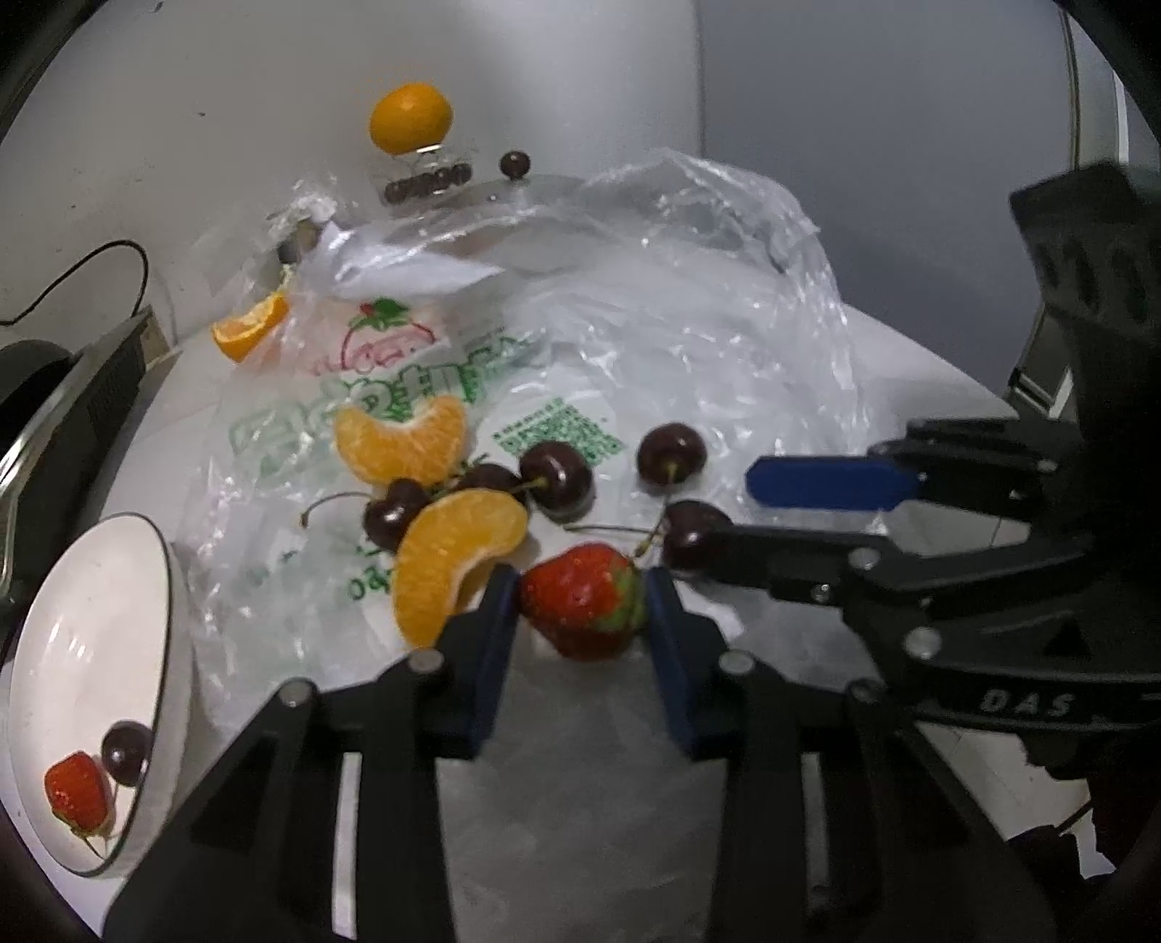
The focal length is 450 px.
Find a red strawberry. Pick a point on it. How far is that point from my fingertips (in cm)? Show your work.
Where the fingertips would meet: pixel (576, 584), depth: about 13.1 cm
Red strawberry: pixel (581, 603), depth: about 10.0 cm
Forward = object depth - fingertip depth = 10.0 - 13.1 = -3.1 cm
Right of the fingertips: about 0.1 cm
Down from the fingertips: about -0.3 cm
Total distance = sqrt(forward^2 + right^2 + down^2) = sqrt((-3.1)^2 + 0.1^2 + (-0.3)^2) = 3.1 cm
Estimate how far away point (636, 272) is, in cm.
20.6
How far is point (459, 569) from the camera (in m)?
0.13
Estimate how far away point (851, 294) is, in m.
0.43
